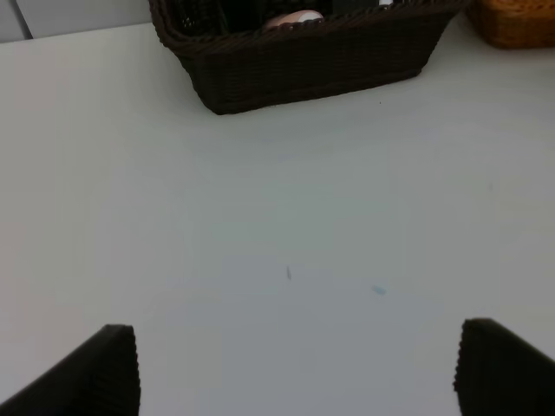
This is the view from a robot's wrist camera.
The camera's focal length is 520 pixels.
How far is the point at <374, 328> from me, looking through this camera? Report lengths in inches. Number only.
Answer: 14.0
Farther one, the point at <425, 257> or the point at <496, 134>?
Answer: point at <496, 134>
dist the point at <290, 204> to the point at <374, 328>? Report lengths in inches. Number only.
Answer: 5.0
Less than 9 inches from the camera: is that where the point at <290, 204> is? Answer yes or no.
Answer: No
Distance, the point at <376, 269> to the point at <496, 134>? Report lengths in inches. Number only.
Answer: 7.7
